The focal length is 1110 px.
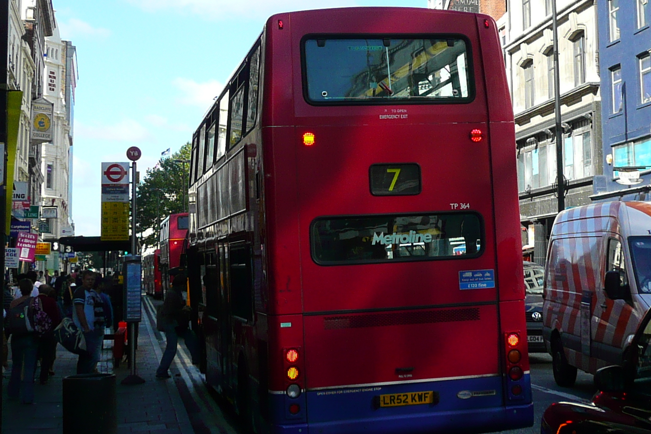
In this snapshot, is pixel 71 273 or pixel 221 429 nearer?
pixel 221 429

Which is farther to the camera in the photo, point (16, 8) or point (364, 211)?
point (16, 8)

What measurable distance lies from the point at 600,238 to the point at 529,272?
10330 millimetres

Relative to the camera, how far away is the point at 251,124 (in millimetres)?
10837

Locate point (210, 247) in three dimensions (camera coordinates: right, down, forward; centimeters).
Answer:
(-157, 41, 1537)

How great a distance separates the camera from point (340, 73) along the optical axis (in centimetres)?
1018

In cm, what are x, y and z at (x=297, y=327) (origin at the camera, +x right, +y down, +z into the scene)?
(-24, 97, 990)

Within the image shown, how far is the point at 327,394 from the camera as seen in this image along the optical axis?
10.0 meters

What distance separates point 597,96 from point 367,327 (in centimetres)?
3127

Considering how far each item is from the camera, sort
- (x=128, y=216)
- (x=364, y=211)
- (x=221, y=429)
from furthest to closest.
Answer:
(x=128, y=216) → (x=221, y=429) → (x=364, y=211)

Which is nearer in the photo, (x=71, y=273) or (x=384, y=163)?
(x=384, y=163)

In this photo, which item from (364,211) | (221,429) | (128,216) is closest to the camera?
(364,211)

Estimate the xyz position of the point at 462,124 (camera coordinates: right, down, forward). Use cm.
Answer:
(128, -86, 1024)

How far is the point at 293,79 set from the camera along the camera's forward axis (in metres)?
10.0

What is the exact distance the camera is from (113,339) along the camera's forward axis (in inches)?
957

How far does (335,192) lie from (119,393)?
885 centimetres

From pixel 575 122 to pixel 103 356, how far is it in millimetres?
25036

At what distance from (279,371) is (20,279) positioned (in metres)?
11.3

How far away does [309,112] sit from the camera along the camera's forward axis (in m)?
9.95

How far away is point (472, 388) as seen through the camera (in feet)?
33.8

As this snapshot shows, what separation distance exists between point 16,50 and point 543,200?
36.0 m

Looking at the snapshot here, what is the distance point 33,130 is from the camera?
2471 inches

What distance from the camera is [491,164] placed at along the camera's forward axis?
10.3m
